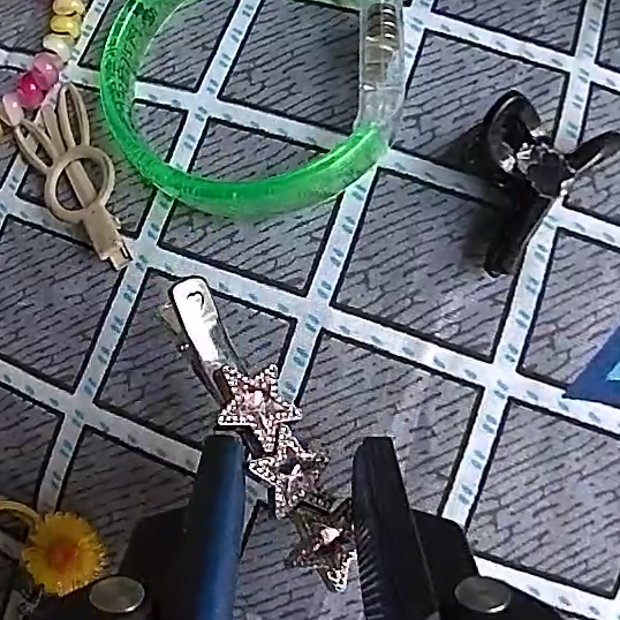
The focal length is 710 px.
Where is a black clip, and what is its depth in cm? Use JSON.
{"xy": [507, 149], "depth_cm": 13.8}
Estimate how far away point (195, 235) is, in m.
0.164
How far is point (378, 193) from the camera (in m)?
0.159
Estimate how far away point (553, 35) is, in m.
0.162
